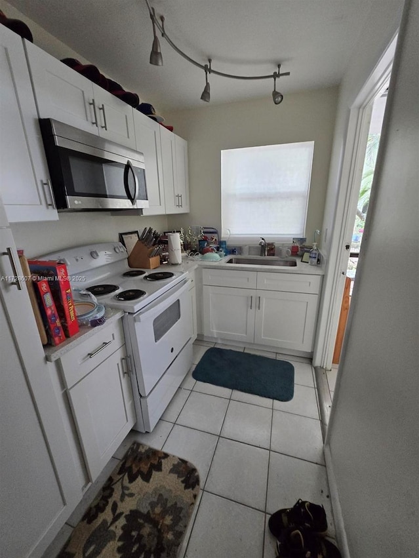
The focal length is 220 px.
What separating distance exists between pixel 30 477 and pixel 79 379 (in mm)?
349

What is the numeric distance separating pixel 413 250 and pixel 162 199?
1.97 metres

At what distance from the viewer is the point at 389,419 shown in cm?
68

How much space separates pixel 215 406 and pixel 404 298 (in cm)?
151

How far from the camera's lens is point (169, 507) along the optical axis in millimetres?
1125

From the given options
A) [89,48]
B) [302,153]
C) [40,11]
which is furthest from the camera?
[302,153]

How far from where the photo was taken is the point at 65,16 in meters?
1.28

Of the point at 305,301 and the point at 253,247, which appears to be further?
the point at 253,247

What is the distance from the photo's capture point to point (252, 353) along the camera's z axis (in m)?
2.35

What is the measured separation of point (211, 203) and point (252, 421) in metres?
2.28

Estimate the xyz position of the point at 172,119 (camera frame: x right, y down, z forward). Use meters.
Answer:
(-0.44, -1.90, 2.63)

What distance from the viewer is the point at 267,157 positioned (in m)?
2.48

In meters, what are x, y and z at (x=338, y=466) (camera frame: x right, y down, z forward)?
(0.66, 0.97, 1.14)

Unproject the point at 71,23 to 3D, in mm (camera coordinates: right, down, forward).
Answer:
(-831, -1535, 1329)

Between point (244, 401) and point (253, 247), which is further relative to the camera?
point (253, 247)

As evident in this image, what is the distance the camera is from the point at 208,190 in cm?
271

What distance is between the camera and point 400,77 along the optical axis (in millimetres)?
760

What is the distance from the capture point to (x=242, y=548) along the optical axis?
99 cm

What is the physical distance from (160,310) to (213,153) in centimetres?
207

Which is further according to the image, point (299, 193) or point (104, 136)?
point (299, 193)

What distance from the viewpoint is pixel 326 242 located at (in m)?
2.01

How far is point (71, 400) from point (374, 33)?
233cm

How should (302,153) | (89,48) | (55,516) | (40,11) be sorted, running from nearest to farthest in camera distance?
(55,516) < (40,11) < (89,48) < (302,153)
